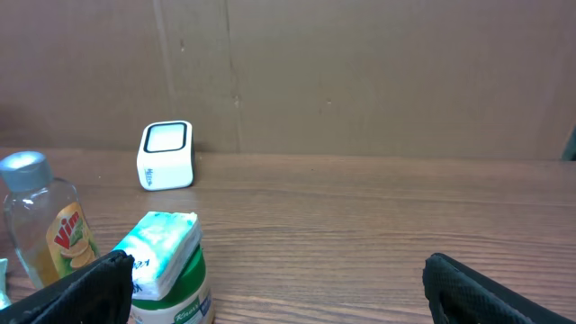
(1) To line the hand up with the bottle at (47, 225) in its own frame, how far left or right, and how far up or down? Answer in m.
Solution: left: 0.209 meters; down: 0.085 meters
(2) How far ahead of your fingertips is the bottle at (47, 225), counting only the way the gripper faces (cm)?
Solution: 13.3 centimeters
